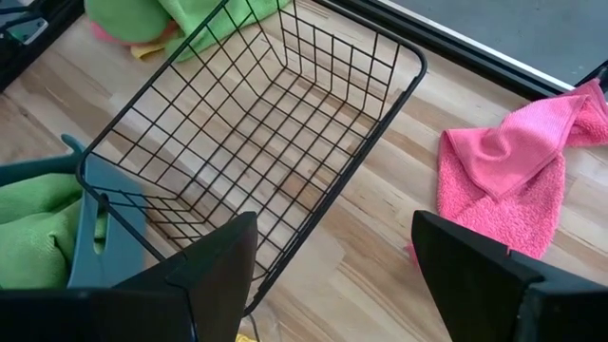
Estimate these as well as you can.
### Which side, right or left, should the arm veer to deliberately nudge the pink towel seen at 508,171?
right

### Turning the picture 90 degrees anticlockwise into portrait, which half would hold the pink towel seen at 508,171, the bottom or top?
top

